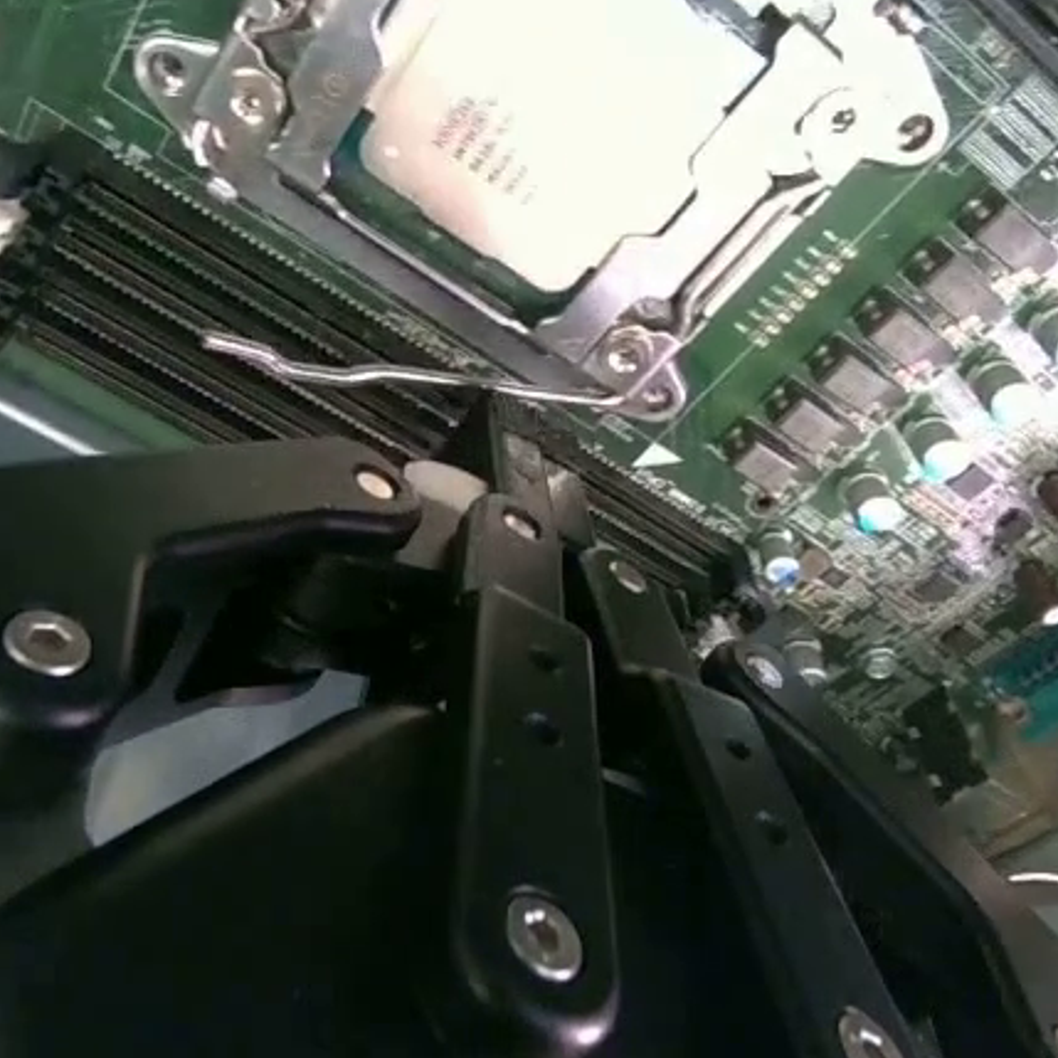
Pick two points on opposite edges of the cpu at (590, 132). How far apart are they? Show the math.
Actual span ≈ 4.5 cm
Opposite edges: (433, 14), (681, 200)
Apparent span = √((681 − 433)² + (200 − 14)²) = 310 px
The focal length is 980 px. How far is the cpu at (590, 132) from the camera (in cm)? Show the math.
Distance = focal length × actual span ÷ apparent span = 980 × 4.5 ÷ 310 = 14.2 cm
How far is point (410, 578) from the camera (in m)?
0.11
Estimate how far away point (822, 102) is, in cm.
13.7
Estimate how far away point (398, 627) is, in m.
0.11
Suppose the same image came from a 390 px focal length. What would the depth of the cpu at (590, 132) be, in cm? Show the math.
Distance = focal length × actual span ÷ apparent span = 390 × 4.5 ÷ 310 = 5.7 cm
